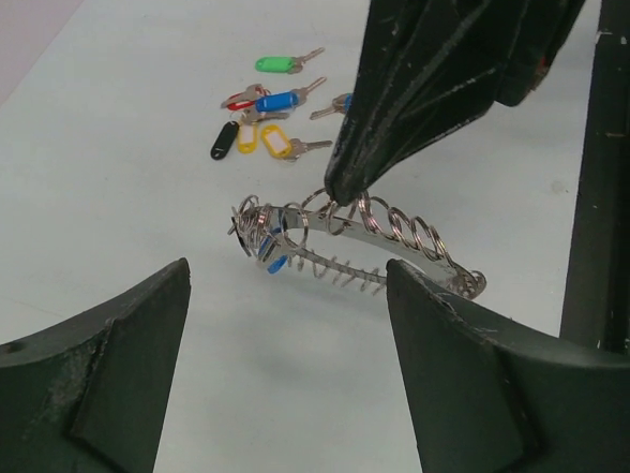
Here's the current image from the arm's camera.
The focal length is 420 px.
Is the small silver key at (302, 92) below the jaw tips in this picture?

No.

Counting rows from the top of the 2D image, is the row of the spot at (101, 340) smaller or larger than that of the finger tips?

Larger.

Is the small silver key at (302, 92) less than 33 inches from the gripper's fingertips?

Yes.

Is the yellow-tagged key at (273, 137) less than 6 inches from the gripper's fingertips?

No.

